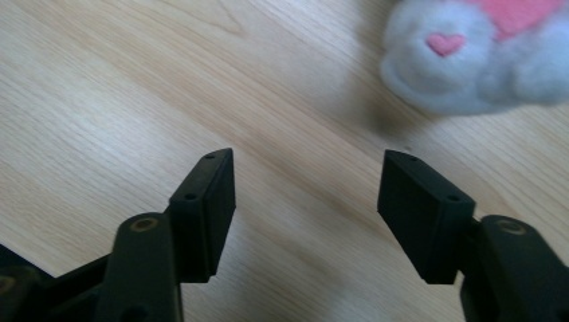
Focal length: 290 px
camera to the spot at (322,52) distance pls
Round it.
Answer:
12 cm
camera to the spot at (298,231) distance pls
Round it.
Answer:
13 cm
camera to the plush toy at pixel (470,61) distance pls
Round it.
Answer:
8 cm
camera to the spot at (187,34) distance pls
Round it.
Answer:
12 cm
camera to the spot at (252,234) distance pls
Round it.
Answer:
13 cm
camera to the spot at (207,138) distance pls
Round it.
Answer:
12 cm
